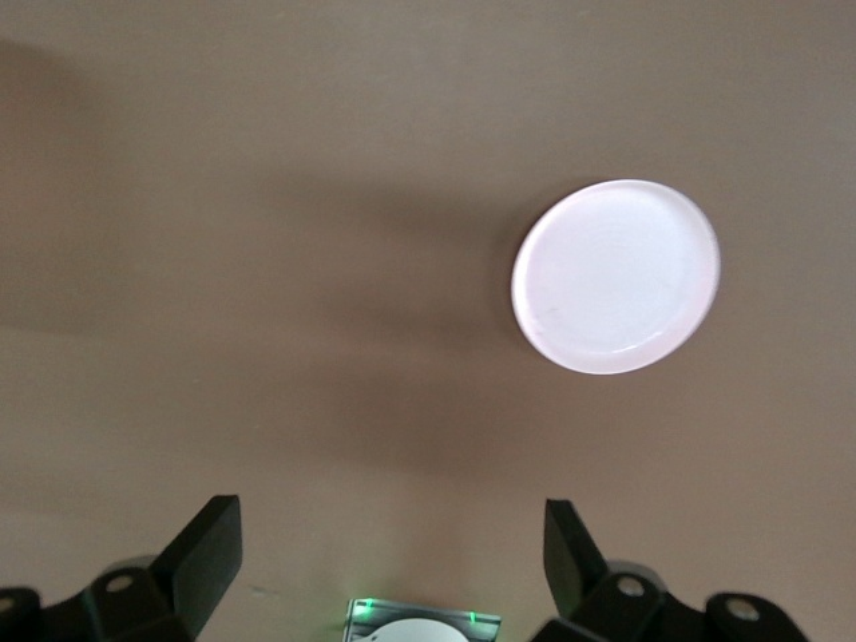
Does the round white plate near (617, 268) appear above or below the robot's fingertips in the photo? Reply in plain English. The round white plate near (617, 268) appears above the robot's fingertips in the photo.
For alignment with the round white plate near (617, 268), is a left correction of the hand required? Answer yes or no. no
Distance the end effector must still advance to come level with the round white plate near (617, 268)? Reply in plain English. The gripper's remaining advance to be level with the round white plate near (617, 268) is 32.9cm.
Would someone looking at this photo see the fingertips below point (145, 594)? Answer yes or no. No.
